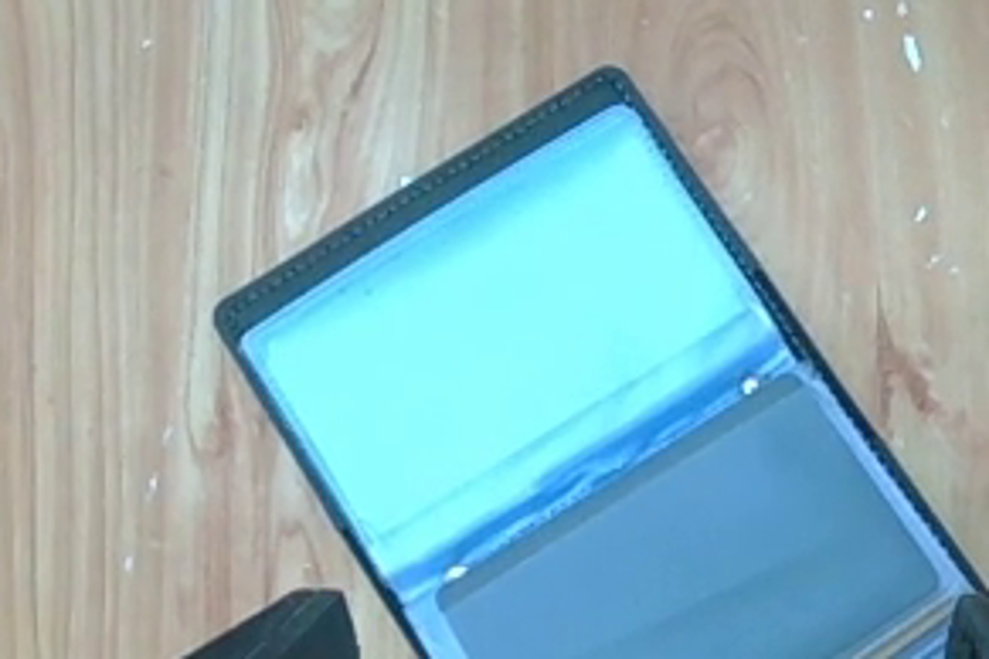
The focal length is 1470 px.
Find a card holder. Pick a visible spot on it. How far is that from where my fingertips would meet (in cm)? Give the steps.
Where the fingertips would meet: pixel (631, 632), depth ≈ 14.9 cm
Card holder: pixel (616, 497), depth ≈ 29.1 cm
Forward = object depth - fingertip depth = 29.1 - 14.9 = 14.2 cm
Right of the fingertips ≈ -0.9 cm
Down from the fingertips ≈ -0.8 cm
Straight-line distance = sqrt(forward^2 + right^2 + down^2) = sqrt(14.2^2 + (-0.9)^2 + (-0.8)^2) = 14.3 cm
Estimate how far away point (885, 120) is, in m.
0.322
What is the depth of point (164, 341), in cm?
31.4
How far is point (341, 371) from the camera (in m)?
0.304
